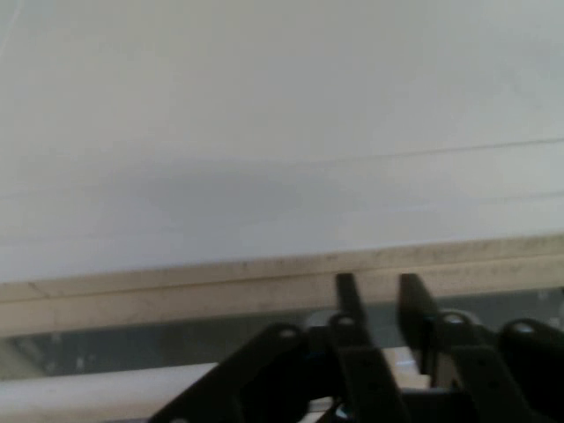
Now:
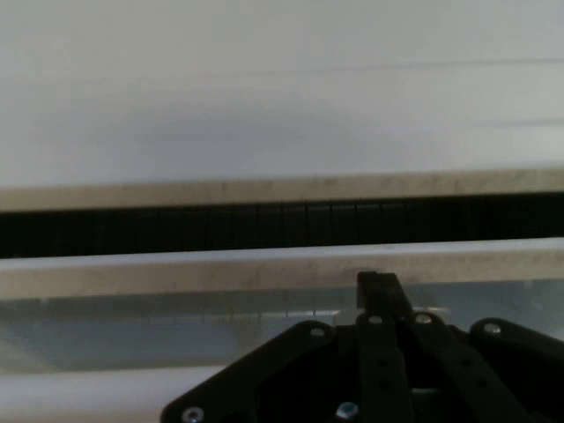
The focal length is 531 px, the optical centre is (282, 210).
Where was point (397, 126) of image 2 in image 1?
[383, 208]
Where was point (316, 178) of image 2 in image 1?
[319, 255]
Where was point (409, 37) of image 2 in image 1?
[389, 132]
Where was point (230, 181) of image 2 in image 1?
[249, 262]
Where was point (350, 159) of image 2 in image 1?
[346, 239]
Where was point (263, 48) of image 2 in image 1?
[270, 148]
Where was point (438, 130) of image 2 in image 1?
[416, 211]
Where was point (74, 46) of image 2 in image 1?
[115, 154]
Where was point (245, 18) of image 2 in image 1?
[254, 122]
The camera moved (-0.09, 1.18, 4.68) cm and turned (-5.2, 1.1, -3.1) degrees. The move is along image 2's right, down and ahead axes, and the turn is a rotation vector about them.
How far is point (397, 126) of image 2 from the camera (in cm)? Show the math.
Same point in image 1: (383, 208)
Lens distortion: small
Corrected for the turn = (383, 208) rotated by (5.2, -1.1, 3.1) degrees = (374, 165)
Disparity in y = 165 - 126 = 39 px
Pixels from centre = 165 - 210 = -45 px
Depth = (focal length * move down - pixels from centre * move ahead) / disparity = (531 * 1.18 - (-45) * 4.68) / 39 = (626.58 - (-210.6)) / 39 = 837.18 / 39 = 21.5 cm
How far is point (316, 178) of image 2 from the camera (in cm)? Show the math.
Same point in image 1: (319, 255)
Lens distortion: small
Corrected for the turn = (319, 255) rotated by (5.2, -1.1, 3.1) degrees = (307, 208)
Disparity in y = 208 - 178 = 30 px
Pixels from centre = 208 - 210 = -2 px
Depth = (focal length * move down - pixels from centre * move ahead) / disparity = (531 * 1.18 - (-2) * 4.68) / 30 = (626.58 - (-9.36)) / 30 = 635.94 / 30 = 21.2 cm
